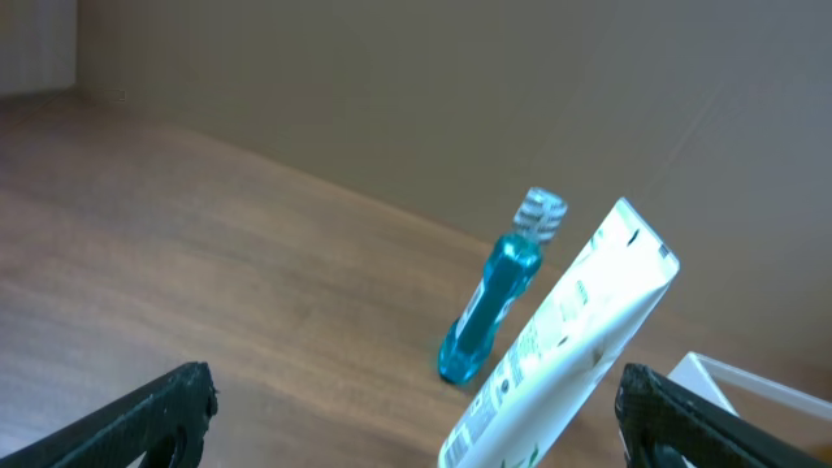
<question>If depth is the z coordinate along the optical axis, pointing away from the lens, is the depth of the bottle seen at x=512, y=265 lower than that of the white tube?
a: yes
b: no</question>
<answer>b</answer>
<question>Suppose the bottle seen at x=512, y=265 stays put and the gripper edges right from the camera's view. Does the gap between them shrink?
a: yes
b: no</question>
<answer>a</answer>
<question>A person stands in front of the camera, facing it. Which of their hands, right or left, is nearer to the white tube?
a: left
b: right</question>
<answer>a</answer>
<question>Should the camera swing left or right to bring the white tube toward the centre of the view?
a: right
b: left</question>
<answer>a</answer>
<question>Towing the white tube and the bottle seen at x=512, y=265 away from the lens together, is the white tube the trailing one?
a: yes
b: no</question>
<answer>a</answer>
